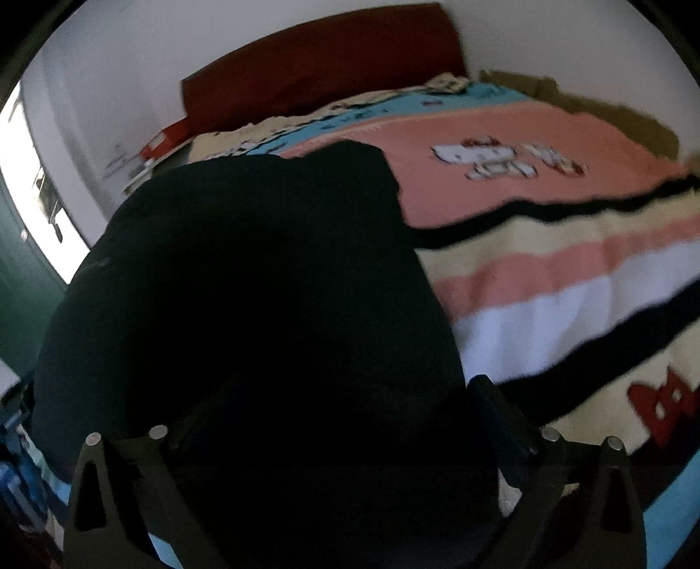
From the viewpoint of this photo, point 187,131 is 1.06 m away.
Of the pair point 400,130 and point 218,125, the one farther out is point 218,125.
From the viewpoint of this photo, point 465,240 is 0.23 m away.
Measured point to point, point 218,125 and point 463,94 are 1.17 m apart.
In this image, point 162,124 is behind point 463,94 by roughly 0.34 m.
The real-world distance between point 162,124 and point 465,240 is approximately 1.82 m.
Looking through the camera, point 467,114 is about 0.57 m away.
